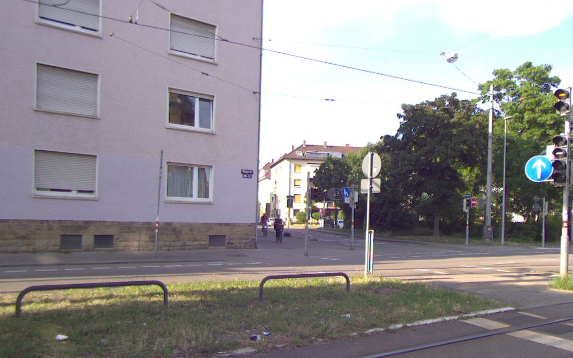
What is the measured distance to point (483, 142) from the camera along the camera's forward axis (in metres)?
35.9

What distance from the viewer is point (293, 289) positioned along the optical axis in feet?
25.5

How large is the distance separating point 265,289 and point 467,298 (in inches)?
143

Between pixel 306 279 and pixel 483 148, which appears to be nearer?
pixel 306 279

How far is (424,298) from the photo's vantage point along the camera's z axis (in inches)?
290

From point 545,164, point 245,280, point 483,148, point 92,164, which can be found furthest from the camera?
point 483,148

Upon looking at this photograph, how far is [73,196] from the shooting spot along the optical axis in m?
16.1

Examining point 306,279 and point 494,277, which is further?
point 494,277

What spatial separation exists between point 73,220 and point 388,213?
31100 millimetres

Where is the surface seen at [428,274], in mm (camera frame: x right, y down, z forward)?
(3642, 2335, 11029)

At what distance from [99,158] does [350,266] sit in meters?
10.1

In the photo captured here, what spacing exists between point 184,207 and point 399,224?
28.4 meters

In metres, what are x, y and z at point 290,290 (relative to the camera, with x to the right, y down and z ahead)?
(0.07, 1.89, 7.63)

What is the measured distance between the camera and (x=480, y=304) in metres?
7.16

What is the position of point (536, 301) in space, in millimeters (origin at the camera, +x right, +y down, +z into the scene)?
(4568, 2152, 7788)

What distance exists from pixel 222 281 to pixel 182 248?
944 cm

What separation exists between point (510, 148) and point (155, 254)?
2680cm

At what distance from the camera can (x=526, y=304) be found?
749cm

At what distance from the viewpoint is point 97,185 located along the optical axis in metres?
16.6

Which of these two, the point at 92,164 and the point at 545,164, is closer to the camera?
the point at 545,164

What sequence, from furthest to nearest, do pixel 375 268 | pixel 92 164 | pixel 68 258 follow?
pixel 92 164
pixel 68 258
pixel 375 268

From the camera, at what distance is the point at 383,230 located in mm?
41306

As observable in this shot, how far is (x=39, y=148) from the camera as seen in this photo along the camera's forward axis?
15.7m
